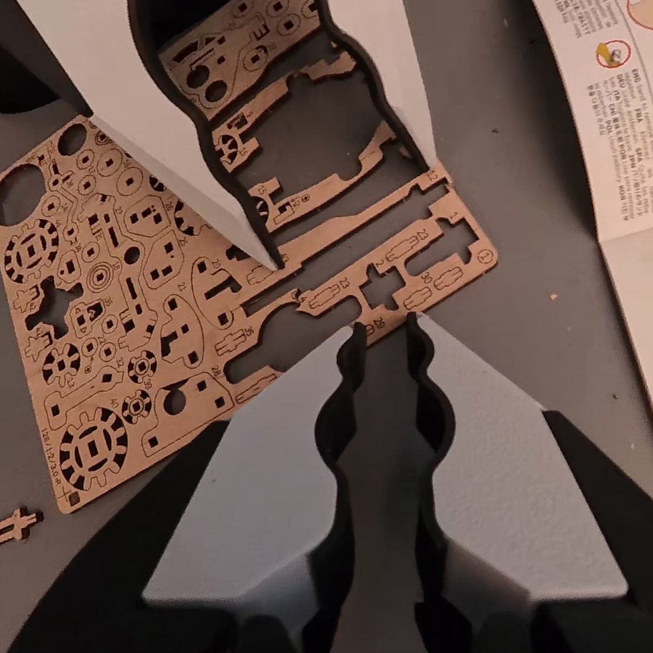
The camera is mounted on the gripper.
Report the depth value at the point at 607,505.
About 2.7 in
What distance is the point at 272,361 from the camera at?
About 6.7 in
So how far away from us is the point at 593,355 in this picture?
About 5.0 in
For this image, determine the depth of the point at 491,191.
About 6.1 in
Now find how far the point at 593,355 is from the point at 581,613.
About 3.5 in
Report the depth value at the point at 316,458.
About 3.3 in
